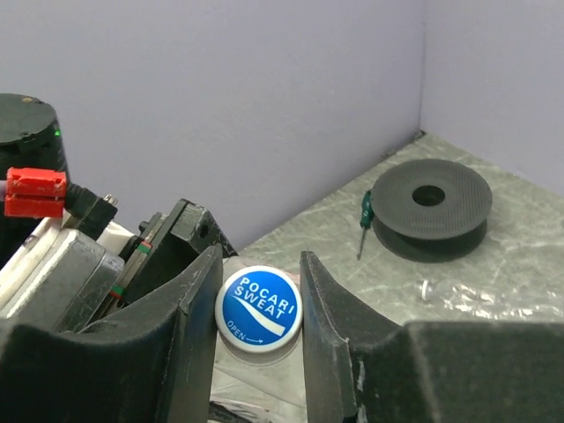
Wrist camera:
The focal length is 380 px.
In this image, the depth of the point at (448, 96) is roughly 31.6 inches.
Between the point at (35, 322) and the point at (336, 291), the one lying at greater depth is the point at (35, 322).
The additional distance from the camera to the point at (48, 279), beyond the point at (203, 407), is 0.9 inches.
Relative to the camera, the point at (295, 254) is deeper than the point at (364, 366) by 27.0 inches.
